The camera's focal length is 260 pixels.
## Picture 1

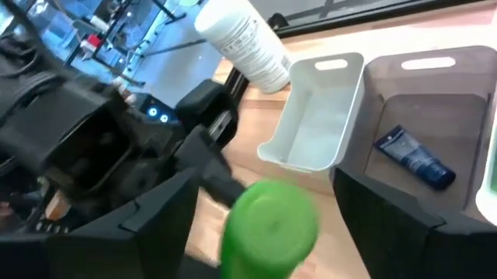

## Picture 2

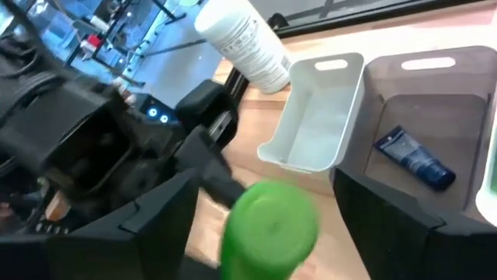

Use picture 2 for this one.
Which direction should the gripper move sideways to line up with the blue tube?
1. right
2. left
1.
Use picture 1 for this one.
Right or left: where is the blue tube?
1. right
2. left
1.
